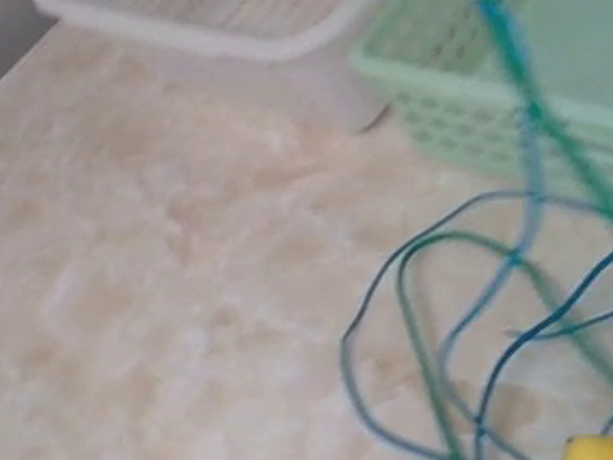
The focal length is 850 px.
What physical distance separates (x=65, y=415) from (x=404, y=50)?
0.843 ft

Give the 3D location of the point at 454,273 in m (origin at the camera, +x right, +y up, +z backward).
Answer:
(0.069, -0.020, -0.408)

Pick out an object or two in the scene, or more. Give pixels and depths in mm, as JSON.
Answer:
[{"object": "marbled counter", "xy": [104, 342], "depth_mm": 467}]

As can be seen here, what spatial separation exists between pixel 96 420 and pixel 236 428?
8.2 centimetres

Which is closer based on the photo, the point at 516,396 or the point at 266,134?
the point at 516,396

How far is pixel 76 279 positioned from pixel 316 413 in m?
0.191

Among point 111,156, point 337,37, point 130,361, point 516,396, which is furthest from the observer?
point 111,156

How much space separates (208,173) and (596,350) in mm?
255

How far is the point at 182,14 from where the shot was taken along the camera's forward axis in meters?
0.605

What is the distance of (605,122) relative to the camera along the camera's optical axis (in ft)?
1.058

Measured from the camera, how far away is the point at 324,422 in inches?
15.23

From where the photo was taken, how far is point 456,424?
363 mm

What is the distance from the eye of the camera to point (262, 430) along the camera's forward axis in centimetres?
39.6

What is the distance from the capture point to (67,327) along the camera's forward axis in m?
0.486

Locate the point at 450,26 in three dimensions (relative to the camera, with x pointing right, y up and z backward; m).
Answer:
(0.076, 0.108, -0.451)

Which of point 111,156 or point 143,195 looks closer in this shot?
point 143,195

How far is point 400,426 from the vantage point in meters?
0.372

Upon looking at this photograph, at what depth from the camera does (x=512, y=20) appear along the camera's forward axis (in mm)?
486
